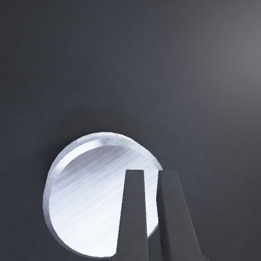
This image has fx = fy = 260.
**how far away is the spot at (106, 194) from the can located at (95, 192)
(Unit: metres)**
about 0.007 metres

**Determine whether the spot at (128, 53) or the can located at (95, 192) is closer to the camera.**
the can located at (95, 192)

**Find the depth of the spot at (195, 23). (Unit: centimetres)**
about 20.2 centimetres

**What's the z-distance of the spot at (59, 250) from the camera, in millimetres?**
about 202 millimetres

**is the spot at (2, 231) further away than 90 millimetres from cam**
yes

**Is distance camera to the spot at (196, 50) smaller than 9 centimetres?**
no

